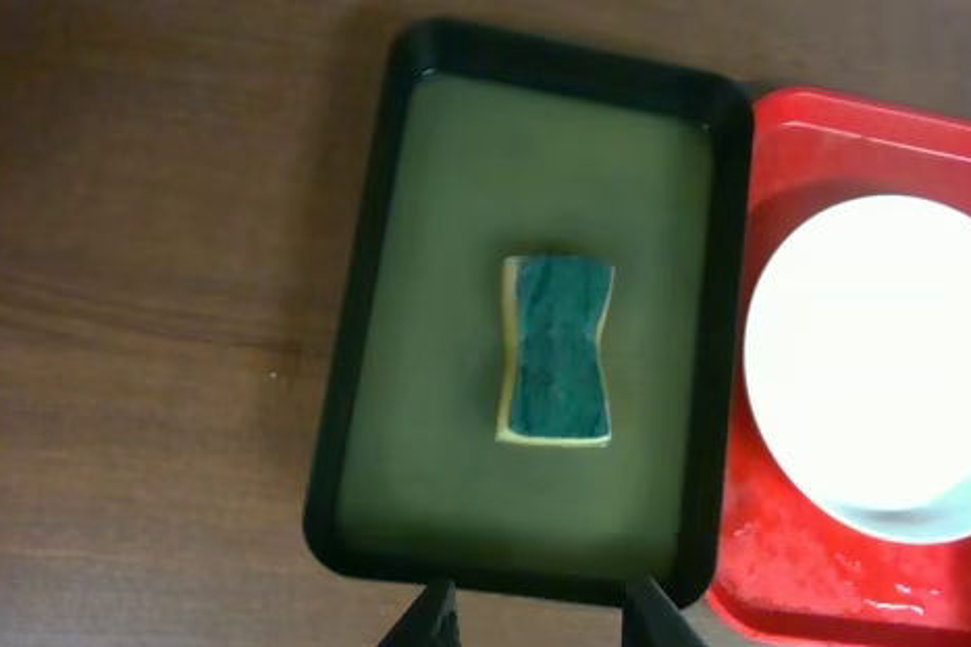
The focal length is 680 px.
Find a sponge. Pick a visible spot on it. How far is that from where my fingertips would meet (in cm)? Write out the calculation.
Where the fingertips would meet: pixel (540, 615), depth ≈ 9.5 cm
Sponge: pixel (556, 283), depth ≈ 33.0 cm
Forward = object depth - fingertip depth = 33.0 - 9.5 = 23.5 cm
Right of the fingertips ≈ 0.6 cm
Down from the fingertips ≈ -7.9 cm
Total distance = sqrt(forward^2 + right^2 + down^2) = sqrt(23.5^2 + 0.6^2 + (-7.9)^2) = 24.8 cm
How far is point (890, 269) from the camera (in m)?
0.39
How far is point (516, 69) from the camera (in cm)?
36.0
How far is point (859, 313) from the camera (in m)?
0.38
